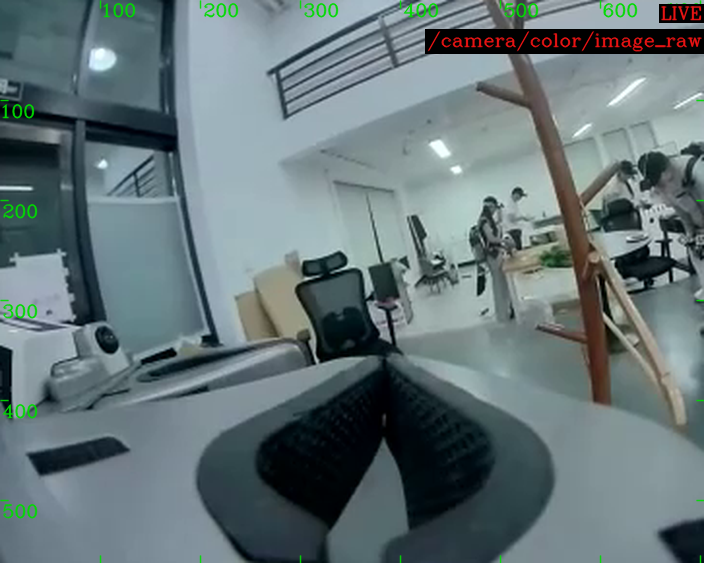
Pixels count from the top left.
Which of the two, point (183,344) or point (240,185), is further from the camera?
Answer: point (240,185)
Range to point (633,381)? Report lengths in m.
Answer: 1.39
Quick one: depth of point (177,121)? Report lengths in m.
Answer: 2.61
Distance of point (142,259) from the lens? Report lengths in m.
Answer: 2.46
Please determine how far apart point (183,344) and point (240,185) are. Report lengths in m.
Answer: 1.75
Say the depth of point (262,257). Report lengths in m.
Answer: 3.22
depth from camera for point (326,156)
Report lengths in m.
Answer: 4.54
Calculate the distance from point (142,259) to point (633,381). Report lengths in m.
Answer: 3.90
